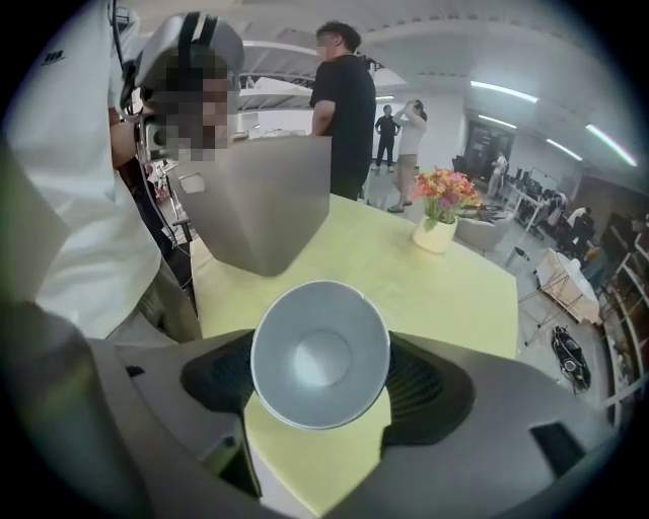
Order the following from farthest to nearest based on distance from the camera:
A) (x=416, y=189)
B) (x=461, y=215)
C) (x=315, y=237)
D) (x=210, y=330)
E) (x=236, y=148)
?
(x=461, y=215)
(x=315, y=237)
(x=416, y=189)
(x=210, y=330)
(x=236, y=148)

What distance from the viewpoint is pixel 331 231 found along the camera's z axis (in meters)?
0.420

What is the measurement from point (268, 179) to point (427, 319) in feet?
1.111

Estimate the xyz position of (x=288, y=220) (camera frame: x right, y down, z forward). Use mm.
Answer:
(-64, -70, 282)

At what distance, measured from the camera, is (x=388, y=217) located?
18.63 inches

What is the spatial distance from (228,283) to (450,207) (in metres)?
0.466

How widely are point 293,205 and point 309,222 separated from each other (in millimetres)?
88

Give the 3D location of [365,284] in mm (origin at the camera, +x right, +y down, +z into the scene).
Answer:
(83, 52, 282)

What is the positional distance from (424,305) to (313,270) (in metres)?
0.223

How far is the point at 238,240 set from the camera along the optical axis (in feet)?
0.774

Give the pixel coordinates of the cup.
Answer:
(319, 355)

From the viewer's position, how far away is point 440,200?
23.3 cm

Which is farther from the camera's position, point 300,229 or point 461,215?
point 461,215

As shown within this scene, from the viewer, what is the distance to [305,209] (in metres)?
0.333

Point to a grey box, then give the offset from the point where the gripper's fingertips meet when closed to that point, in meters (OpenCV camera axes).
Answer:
[259,203], offset (-0.084, -0.132, 0.099)

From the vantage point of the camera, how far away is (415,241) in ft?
1.197

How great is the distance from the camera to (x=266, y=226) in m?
0.235

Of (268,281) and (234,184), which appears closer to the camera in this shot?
(234,184)

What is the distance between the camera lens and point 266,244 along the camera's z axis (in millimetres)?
250
